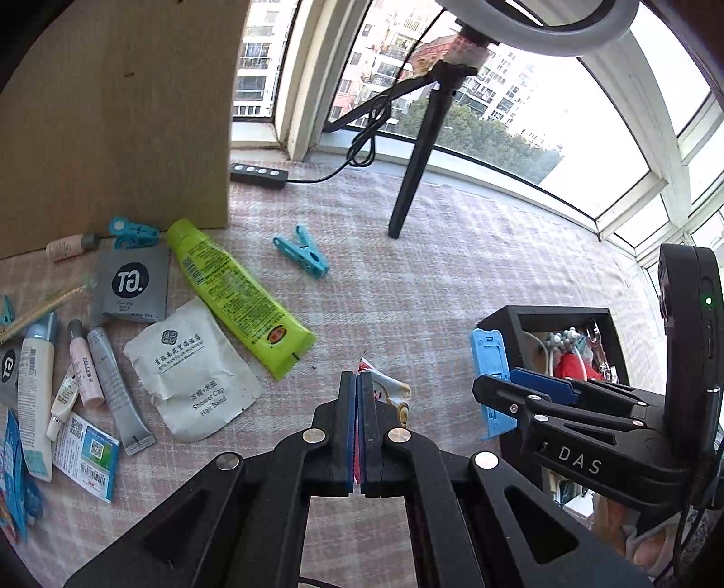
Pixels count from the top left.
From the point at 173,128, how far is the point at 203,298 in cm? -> roughly 13.6 cm
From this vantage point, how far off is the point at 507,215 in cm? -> Around 39.7 cm.
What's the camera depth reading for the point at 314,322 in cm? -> It's roughly 22.0 cm from the lens.
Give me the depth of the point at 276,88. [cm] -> The depth is 24.4 cm.
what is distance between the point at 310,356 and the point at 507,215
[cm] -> Around 38.9 cm.
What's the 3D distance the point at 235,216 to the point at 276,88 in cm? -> My estimate is 17.2 cm.
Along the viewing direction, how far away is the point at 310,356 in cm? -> That's 20.8 cm.
